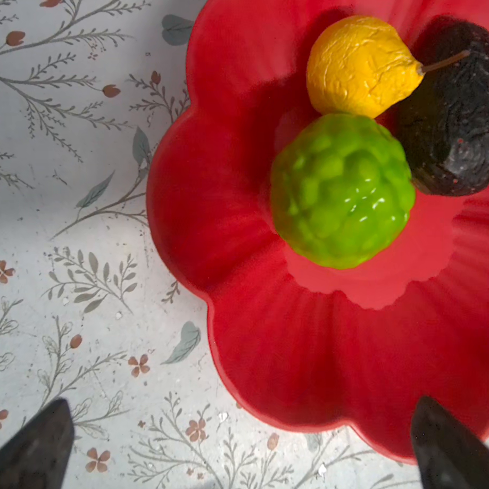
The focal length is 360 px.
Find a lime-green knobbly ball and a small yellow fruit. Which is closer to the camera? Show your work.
Lime-green knobbly ball: at (341, 172), depth ≈ 15.6 cm
Small yellow fruit: at (365, 72), depth ≈ 17.6 cm
Compare the depths: 15.6 < 17.6
Answer: lime-green knobbly ball
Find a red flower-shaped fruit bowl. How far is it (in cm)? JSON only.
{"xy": [469, 318], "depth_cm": 21.4}
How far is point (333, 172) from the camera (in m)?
0.157
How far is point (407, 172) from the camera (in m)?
0.166
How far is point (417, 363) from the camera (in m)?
0.206
